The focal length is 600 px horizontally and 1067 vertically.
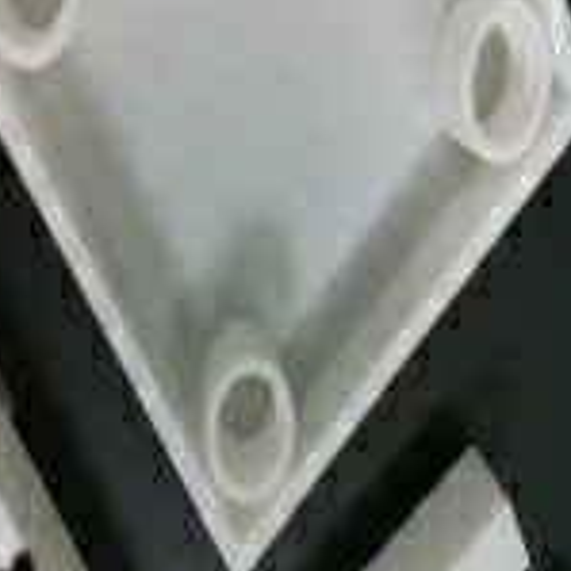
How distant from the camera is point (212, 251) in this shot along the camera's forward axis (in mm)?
230

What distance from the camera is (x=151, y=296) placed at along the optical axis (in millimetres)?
228

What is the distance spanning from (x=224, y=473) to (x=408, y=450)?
0.289 feet

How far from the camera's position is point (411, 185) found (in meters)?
0.242

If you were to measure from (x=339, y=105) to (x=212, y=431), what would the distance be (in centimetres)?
8.4

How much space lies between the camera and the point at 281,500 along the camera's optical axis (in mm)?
222

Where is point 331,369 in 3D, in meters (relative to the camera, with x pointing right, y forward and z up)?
(0.018, 0.245, -0.019)

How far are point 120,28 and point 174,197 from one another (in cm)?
3.9

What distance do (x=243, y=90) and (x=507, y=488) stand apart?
15.7cm

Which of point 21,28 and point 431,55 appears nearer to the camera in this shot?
point 21,28

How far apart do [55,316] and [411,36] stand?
0.147 metres

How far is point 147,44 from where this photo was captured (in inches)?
8.38

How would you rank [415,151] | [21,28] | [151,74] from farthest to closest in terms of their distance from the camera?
[415,151] → [151,74] → [21,28]

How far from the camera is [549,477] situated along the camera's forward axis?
0.924ft

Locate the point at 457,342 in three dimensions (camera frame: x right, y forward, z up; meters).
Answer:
(0.072, 0.260, -0.014)

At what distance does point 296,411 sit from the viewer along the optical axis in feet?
0.807

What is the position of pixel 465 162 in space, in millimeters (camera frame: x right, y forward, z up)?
(71, 245, 27)

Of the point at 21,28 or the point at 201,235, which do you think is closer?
the point at 21,28

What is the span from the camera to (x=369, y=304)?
247mm

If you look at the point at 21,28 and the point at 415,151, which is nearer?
the point at 21,28

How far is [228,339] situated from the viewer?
22.7 cm

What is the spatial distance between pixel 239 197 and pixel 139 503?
3.18 inches

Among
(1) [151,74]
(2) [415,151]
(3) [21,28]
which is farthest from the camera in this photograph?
(2) [415,151]
